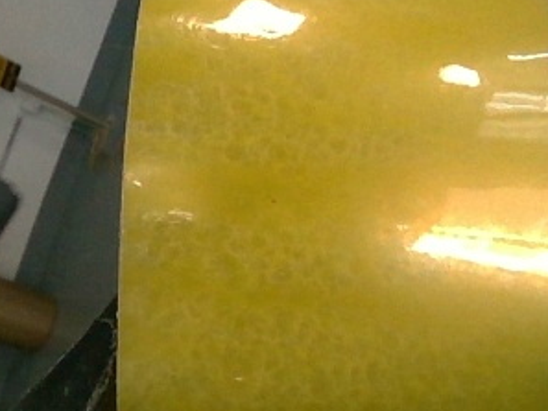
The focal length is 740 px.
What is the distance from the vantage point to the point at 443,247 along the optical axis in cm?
7.3

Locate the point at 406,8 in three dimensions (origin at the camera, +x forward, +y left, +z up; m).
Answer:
(0.079, -0.015, 0.022)

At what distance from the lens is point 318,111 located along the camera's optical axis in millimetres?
75

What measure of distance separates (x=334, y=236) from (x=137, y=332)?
21 mm

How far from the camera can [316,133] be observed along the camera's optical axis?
0.074m

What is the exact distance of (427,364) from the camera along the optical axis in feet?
0.239

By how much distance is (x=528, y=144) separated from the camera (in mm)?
75

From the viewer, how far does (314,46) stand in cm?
7.7

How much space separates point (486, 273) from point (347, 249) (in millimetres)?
14

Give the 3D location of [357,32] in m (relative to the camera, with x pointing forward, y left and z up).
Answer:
(0.078, -0.009, 0.019)

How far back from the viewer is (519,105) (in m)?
0.076

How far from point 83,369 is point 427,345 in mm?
35

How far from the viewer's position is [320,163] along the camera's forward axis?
0.242ft

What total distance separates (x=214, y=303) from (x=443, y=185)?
26 mm

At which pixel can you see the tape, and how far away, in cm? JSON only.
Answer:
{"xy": [353, 238], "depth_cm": 7.3}
